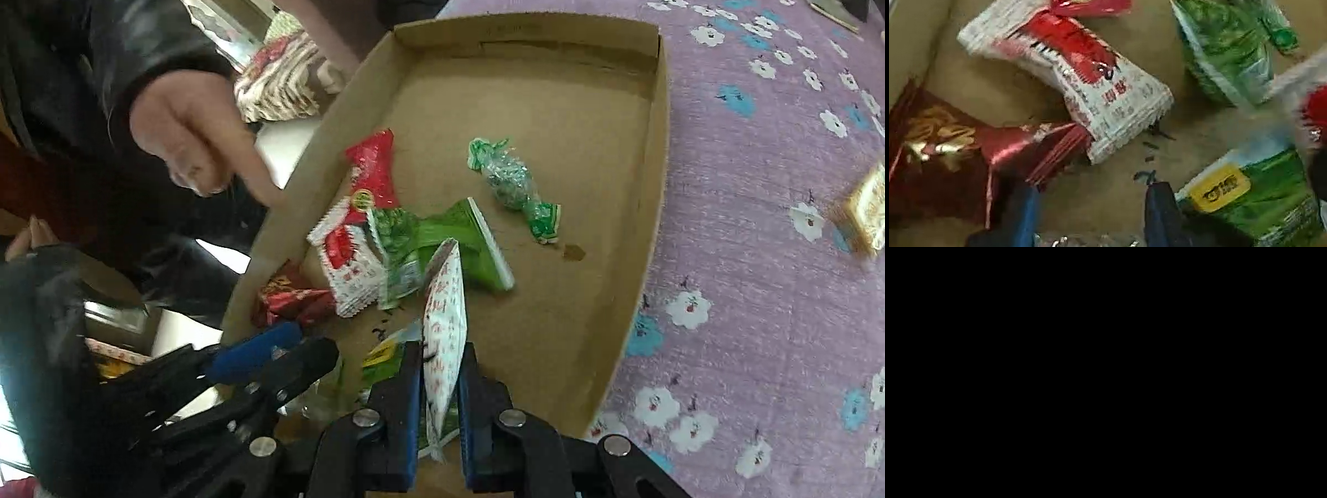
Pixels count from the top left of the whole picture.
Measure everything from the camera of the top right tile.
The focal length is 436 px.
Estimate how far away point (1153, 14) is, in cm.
18.6
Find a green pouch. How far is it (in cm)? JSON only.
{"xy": [1223, 52], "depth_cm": 14.3}
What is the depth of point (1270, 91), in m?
0.140
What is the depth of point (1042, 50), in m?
0.145
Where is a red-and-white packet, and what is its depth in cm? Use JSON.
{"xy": [1070, 66], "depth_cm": 14.2}
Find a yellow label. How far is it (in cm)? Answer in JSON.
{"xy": [1219, 190], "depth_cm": 13.6}
